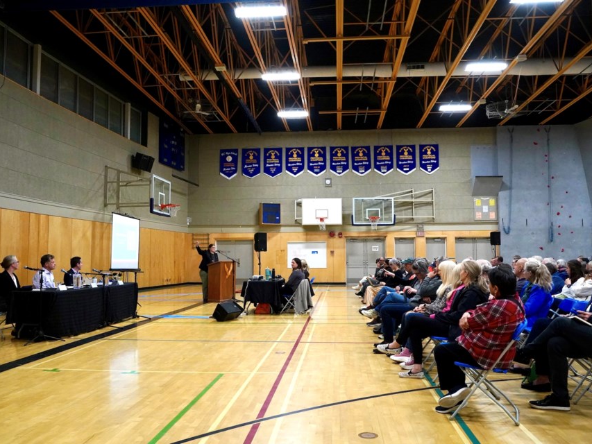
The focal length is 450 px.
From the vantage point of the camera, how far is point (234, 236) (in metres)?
20.0

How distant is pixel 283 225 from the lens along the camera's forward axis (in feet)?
65.1

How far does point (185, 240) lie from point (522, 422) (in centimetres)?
1781

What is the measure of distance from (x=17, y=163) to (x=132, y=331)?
5.82 meters

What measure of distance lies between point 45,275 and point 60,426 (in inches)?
181

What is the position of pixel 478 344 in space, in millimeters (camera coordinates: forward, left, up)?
(3399, -1373, -922)

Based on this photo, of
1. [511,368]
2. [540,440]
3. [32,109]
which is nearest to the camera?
[540,440]

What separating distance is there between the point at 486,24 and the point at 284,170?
32.4 feet

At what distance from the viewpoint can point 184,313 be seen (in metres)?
9.79

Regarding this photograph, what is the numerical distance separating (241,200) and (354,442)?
17.4m

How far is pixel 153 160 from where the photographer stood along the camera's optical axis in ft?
53.4

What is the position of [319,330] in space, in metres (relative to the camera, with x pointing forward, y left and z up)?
(7.69, -0.40, -1.86)

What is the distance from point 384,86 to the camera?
50.9 ft

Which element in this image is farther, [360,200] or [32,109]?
[360,200]

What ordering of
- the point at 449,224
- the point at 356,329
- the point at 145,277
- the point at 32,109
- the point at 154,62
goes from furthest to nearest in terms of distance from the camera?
the point at 449,224 → the point at 145,277 → the point at 154,62 → the point at 32,109 → the point at 356,329

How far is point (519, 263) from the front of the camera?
580 centimetres

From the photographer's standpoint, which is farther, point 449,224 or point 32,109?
point 449,224

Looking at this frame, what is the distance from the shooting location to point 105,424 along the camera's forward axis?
3.23 meters

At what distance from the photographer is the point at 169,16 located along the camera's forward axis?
38.7 ft

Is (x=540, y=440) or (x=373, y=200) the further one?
(x=373, y=200)

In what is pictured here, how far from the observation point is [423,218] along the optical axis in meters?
19.3

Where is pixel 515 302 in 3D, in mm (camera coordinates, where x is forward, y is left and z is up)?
(3426, -1660, -607)

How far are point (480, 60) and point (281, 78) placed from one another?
548cm
